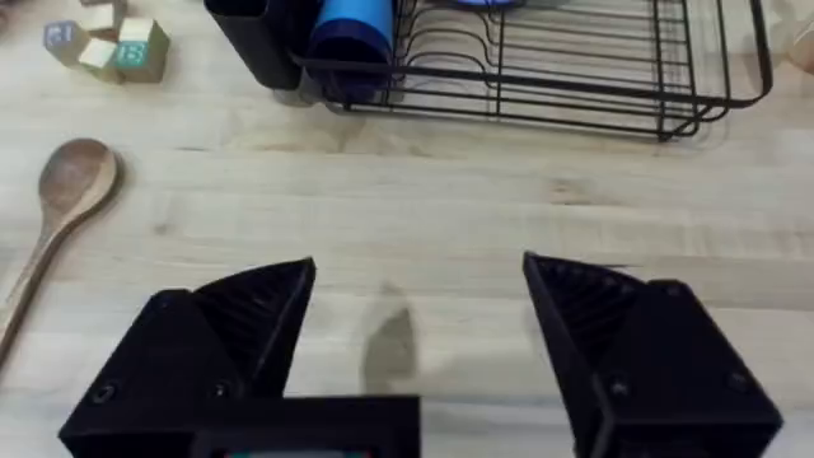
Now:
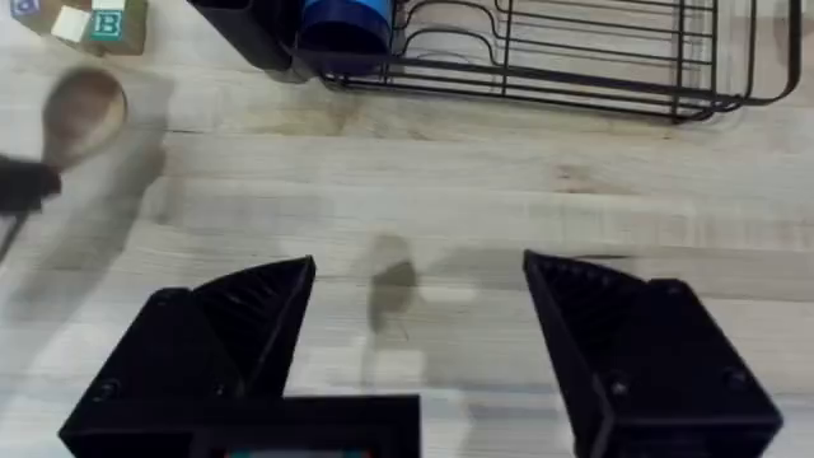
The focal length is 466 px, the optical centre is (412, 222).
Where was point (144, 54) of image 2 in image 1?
[161, 82]
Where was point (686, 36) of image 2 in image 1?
[664, 65]
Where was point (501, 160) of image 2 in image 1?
[498, 175]
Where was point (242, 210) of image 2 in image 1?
[242, 221]
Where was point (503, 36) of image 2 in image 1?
[495, 63]
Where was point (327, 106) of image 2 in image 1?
[331, 127]
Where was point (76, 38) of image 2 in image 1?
[101, 65]
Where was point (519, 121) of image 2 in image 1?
[514, 139]
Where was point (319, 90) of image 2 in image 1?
[324, 113]
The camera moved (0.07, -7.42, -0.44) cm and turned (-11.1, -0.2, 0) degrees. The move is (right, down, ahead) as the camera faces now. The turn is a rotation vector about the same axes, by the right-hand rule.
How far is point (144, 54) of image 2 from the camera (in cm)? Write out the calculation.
Same point in image 1: (161, 82)
Lens distortion: small
Without the rotation = (161, 82) rotated by (11.1, 0.2, 0) degrees = (142, -24)
Parallax in y = -24 - 54 = -78 px
Pixels from centre = -24 - 222 = -246 px
Depth = (focal length * move down - pixels from centre * move ahead) / parallax = (466 * (-7.42) - (-246) * (-0.44)) / (-78) = (-3457.72 - 108.24) / (-78) = -3565.96 / (-78) = 45.7 cm
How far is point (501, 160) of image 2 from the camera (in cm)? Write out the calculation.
Same point in image 1: (498, 175)
Lens distortion: small
Without the rotation = (498, 175) rotated by (11.1, 0.2, 0) degrees = (503, 81)
Parallax in y = 81 - 160 = -79 px
Pixels from centre = 81 - 222 = -141 px
Depth = (focal length * move down - pixels from centre * move ahead) / parallax = (466 * (-7.42) - (-141) * (-0.44)) / (-79) = (-3457.72 - 62.04) / (-79) = -3519.76 / (-79) = 44.6 cm
